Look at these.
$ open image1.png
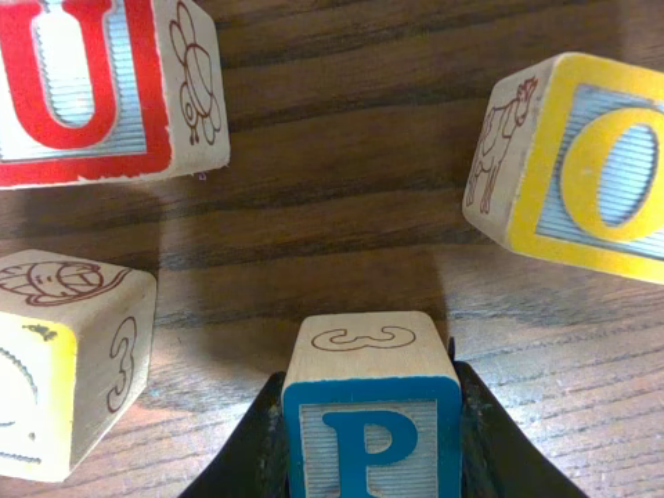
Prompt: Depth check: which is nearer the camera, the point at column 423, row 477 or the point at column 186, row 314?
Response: Between the point at column 186, row 314 and the point at column 423, row 477, the nearer to the camera turns out to be the point at column 423, row 477.

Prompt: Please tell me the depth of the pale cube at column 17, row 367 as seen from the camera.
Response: From the lens, the pale cube at column 17, row 367 is about 3.0 inches away.

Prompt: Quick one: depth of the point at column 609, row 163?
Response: The image puts the point at column 609, row 163 at a depth of 2.5 inches.

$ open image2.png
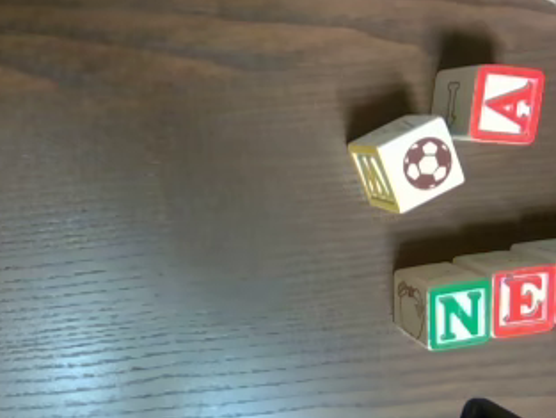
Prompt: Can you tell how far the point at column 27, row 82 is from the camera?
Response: The scene depth at the point at column 27, row 82 is 8.8 inches.

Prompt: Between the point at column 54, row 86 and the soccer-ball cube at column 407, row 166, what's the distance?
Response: The point at column 54, row 86 and the soccer-ball cube at column 407, row 166 are 5.8 inches apart.

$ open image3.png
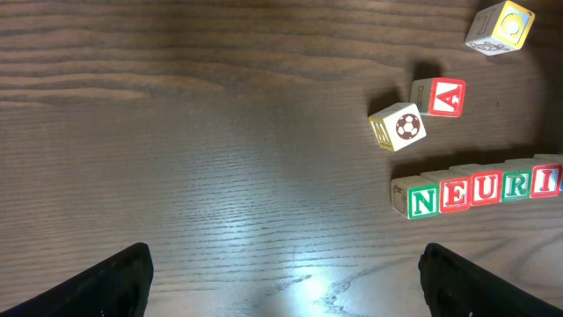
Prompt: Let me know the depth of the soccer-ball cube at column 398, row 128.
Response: The soccer-ball cube at column 398, row 128 is at a depth of 9.1 inches.

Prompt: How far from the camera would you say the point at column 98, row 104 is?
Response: The depth of the point at column 98, row 104 is 9.0 inches.

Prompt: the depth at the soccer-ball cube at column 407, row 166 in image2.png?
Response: The scene depth at the soccer-ball cube at column 407, row 166 in image2.png is 9.6 inches.

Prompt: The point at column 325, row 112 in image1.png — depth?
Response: The distance from the camera to the point at column 325, row 112 in image1.png is 3.6 inches.

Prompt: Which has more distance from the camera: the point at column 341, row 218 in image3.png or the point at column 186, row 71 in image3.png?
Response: Comparing how far the point at column 186, row 71 in image3.png and the point at column 341, row 218 in image3.png are from the camera, the farther is the point at column 341, row 218 in image3.png.

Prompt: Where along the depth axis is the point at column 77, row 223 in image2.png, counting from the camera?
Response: The point at column 77, row 223 in image2.png has a depth from the camera of 9.3 inches.

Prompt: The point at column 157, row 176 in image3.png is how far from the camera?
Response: From where the picture was taken, the point at column 157, row 176 in image3.png is about 9.6 inches away.

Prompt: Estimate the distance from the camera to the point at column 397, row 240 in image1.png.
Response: The point at column 397, row 240 in image1.png is at a depth of 3.8 inches.

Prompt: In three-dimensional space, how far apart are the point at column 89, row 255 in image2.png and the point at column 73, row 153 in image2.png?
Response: Between the point at column 89, row 255 in image2.png and the point at column 73, row 153 in image2.png, the distance is 1.7 inches.

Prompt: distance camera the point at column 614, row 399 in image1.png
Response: The point at column 614, row 399 in image1.png lies at roughly 4.1 inches from the camera.

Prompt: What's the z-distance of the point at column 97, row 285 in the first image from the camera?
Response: Measured from the camera, the point at column 97, row 285 in the first image is 3.5 inches away.

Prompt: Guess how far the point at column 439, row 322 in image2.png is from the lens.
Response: The point at column 439, row 322 in image2.png sits 10.1 inches from the camera.

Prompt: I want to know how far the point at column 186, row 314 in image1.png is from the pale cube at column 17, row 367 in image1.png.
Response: Measured point to point, the point at column 186, row 314 in image1.png and the pale cube at column 17, row 367 in image1.png are 1.3 inches apart.

